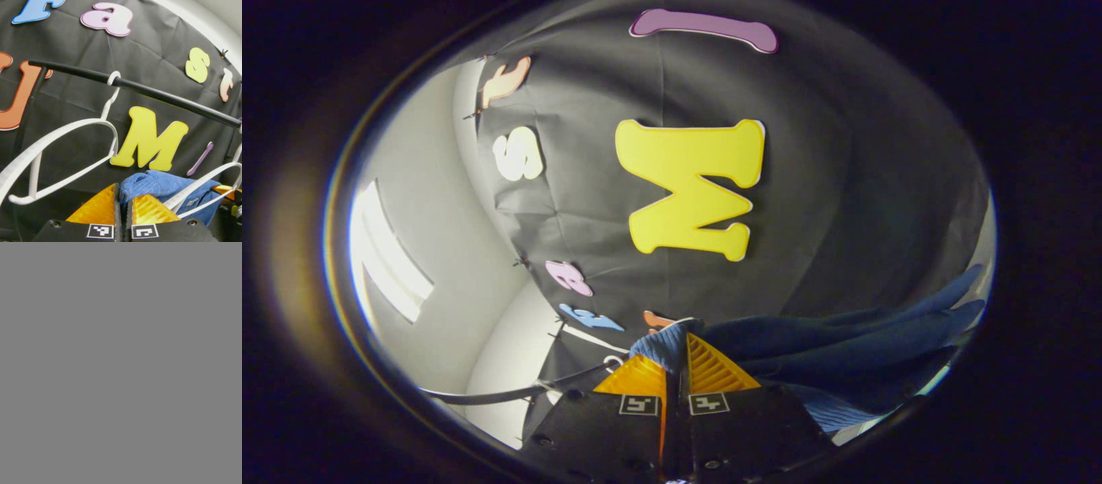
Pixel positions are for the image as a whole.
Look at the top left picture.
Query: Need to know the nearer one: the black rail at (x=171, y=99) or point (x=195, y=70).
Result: the black rail at (x=171, y=99)
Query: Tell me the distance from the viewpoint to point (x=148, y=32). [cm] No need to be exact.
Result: roughly 54 centimetres
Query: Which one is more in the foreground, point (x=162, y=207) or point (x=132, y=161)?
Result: point (x=162, y=207)
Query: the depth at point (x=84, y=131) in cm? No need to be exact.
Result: roughly 49 centimetres
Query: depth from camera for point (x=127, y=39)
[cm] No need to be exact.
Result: roughly 51 centimetres
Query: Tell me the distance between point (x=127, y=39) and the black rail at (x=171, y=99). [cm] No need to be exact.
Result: roughly 47 centimetres
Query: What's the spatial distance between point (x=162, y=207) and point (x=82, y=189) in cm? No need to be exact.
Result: roughly 52 centimetres
